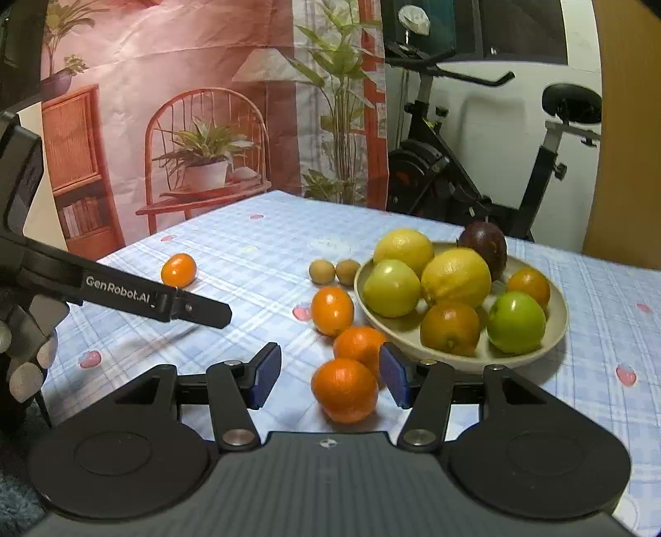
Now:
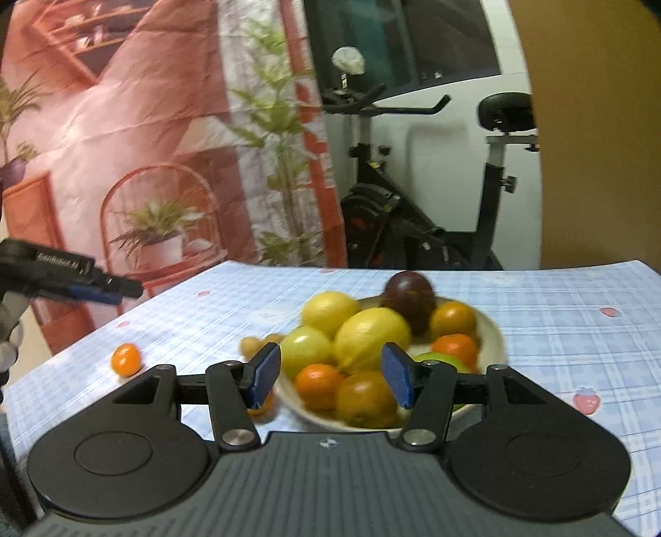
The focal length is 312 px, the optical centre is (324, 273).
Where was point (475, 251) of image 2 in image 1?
[514, 228]
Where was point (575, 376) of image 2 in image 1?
[618, 353]
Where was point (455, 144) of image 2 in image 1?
[511, 121]
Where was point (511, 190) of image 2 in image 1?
[560, 177]
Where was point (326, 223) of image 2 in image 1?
[372, 171]
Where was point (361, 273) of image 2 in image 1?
[419, 221]
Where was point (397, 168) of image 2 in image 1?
[449, 132]
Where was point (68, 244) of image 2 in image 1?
[107, 159]
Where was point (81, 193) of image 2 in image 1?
[128, 108]
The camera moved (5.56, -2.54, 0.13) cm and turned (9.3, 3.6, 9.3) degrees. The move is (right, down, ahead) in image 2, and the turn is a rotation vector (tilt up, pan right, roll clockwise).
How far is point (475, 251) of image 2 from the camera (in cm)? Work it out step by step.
In image 1: (514, 228)
Lens distortion: too large to triangulate
Depth by eye ≈ 91.5 cm
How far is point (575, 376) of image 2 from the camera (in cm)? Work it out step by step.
In image 1: (618, 353)
Lens distortion: too large to triangulate
Depth by eye ≈ 17.5 cm
